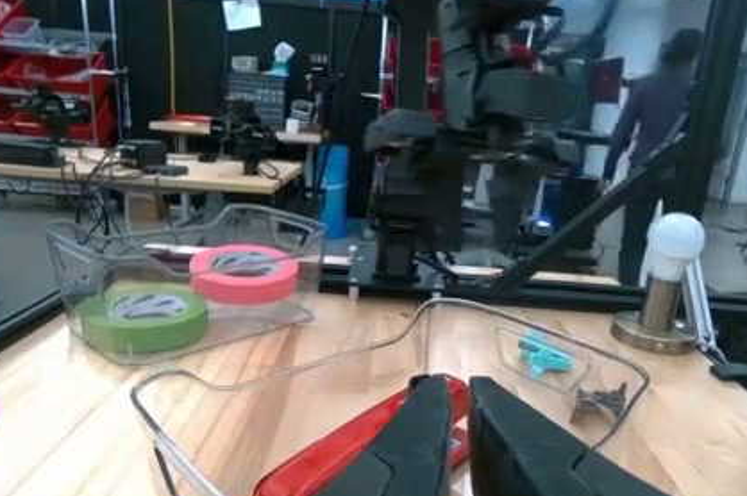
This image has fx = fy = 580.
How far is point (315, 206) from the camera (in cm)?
352.4
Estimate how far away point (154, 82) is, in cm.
434.0
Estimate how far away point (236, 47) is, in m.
4.311
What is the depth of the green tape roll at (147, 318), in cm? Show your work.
True span: about 6.7 cm
Edges: (140, 285), (144, 353)
Span in the image = sqrt((144 - 140)^2 + (353 - 285)^2) = 68 px
Distance from the camera = focal length * true span / span in the image = 580 * 6.7 / 68 = 57.1 cm
